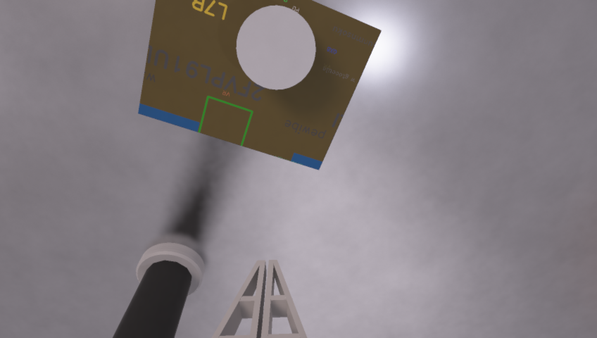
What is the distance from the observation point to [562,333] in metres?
0.582

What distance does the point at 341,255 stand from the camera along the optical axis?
1.534ft

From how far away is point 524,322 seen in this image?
22.12 inches

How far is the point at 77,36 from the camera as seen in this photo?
0.317 m

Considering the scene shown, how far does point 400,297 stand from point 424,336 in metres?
0.117

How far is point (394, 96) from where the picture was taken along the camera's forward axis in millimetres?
361

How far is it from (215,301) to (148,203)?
19.6cm

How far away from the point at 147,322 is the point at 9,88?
0.945ft

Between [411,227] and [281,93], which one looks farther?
[411,227]

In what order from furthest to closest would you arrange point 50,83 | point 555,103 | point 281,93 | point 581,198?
point 581,198 > point 555,103 > point 50,83 > point 281,93

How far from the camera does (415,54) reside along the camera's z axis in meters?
0.342

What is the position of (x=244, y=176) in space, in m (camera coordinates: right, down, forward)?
(-0.067, 0.009, 0.399)

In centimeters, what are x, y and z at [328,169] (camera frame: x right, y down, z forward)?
(3.8, 0.0, 40.0)

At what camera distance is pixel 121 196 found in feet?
1.320

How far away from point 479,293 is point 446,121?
0.319 meters

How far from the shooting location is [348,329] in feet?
1.790

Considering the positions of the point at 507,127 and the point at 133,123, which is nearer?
the point at 133,123

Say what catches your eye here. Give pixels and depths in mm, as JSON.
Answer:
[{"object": "box", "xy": [231, 103], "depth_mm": 283}, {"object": "cylinder", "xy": [276, 47], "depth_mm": 227}]
